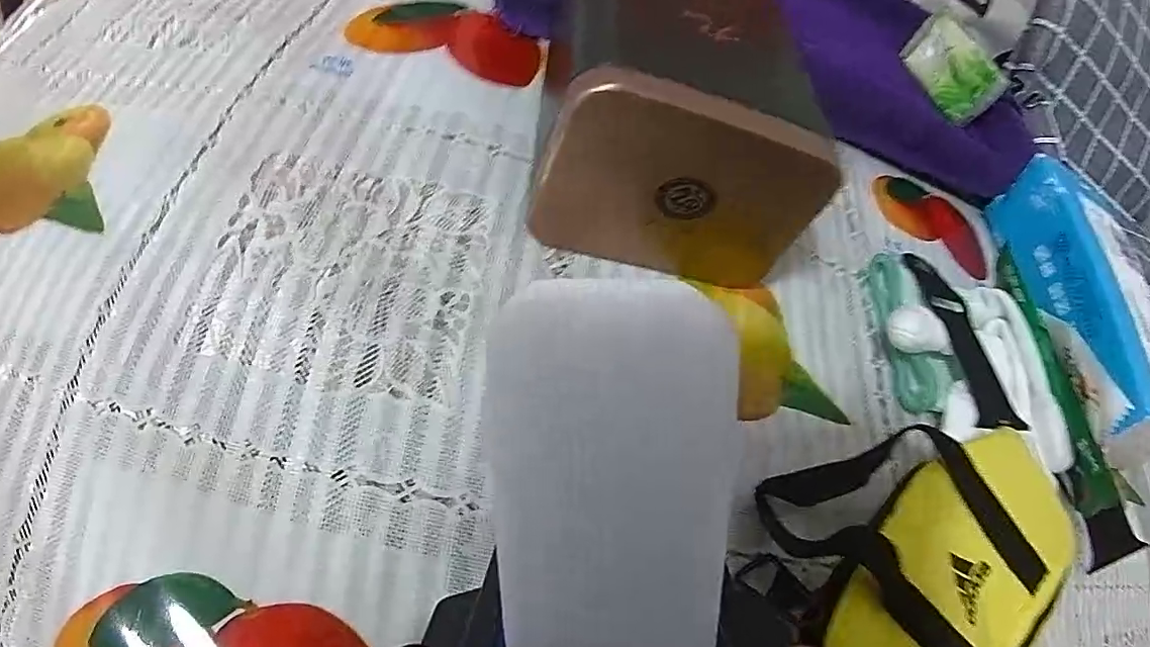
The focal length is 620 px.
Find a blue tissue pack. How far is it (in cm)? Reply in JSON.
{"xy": [1061, 234], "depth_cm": 24.7}
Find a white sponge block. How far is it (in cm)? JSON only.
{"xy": [612, 440], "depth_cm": 6.8}
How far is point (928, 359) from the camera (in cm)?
20.3
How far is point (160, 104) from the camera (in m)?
0.160
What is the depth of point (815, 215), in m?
0.173
